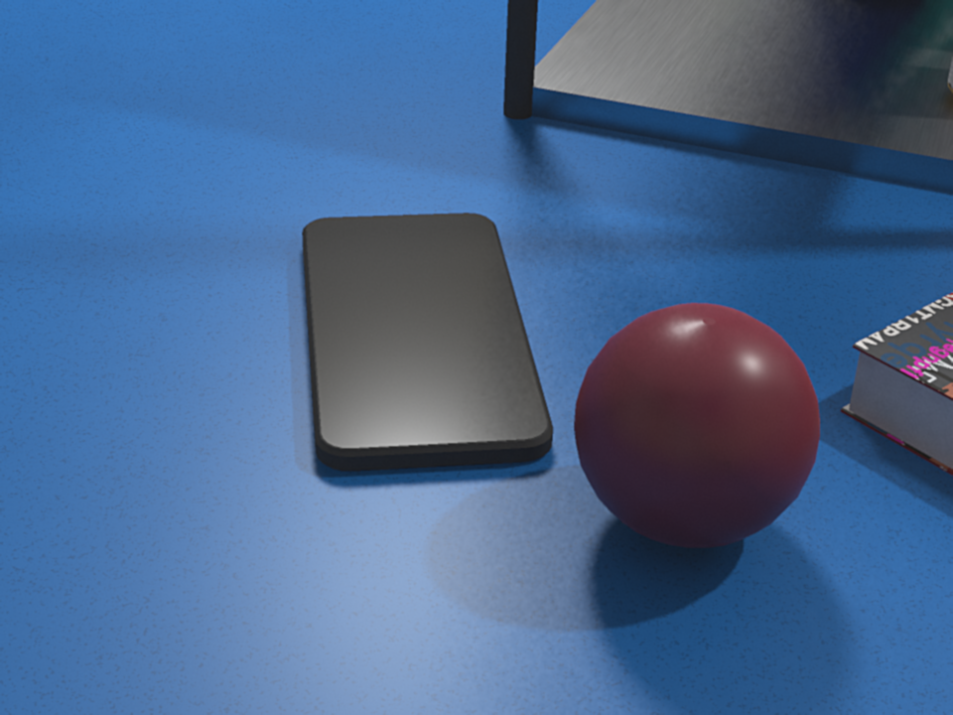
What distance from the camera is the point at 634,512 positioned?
0.408 meters

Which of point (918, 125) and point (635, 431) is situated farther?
point (918, 125)

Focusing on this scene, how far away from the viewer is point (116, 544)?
427mm

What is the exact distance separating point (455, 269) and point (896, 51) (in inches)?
11.28

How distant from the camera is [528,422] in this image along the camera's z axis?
46.7cm

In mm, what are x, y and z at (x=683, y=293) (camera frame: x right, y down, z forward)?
(74, -23, 551)

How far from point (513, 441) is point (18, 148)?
0.287 metres

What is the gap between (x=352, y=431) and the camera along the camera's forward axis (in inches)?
18.15

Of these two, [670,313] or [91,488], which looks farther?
[91,488]

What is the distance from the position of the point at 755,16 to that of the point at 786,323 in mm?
263

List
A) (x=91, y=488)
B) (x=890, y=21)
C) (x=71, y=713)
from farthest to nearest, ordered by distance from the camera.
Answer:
(x=890, y=21) → (x=91, y=488) → (x=71, y=713)

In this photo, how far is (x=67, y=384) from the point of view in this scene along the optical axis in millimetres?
492

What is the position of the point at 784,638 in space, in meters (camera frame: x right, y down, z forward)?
(0.080, 0.073, 0.403)

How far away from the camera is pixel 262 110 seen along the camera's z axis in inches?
26.49

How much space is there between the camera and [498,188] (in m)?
0.617

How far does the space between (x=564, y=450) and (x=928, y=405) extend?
110 millimetres

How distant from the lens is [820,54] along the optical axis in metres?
0.709
